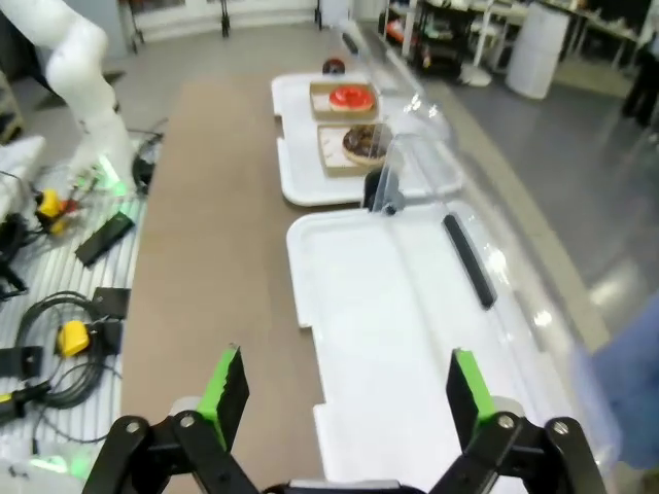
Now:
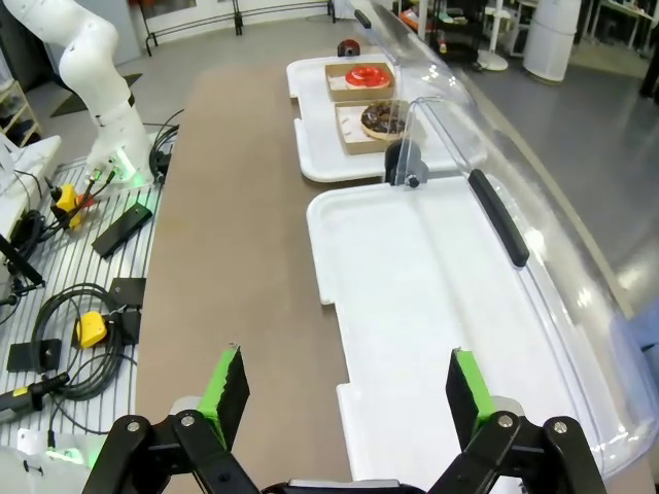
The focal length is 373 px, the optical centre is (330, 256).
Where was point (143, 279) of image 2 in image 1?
[126, 290]
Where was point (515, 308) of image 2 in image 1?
[483, 334]
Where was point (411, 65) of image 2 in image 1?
[394, 95]
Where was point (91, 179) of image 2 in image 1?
[74, 185]
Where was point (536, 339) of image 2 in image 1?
[503, 364]
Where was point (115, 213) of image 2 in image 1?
[98, 221]
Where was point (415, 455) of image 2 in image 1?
[385, 471]
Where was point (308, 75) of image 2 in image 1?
[292, 92]
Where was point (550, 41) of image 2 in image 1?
[534, 58]
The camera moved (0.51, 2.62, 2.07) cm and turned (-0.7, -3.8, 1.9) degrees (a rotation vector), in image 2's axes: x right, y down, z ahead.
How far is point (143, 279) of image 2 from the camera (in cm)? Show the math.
Same point in image 1: (126, 290)
Lens distortion: too large to triangulate
Depth ≈ 65.0 cm
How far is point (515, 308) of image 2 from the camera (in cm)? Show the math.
Same point in image 1: (483, 334)
Lens distortion: too large to triangulate
Depth ≈ 42.6 cm
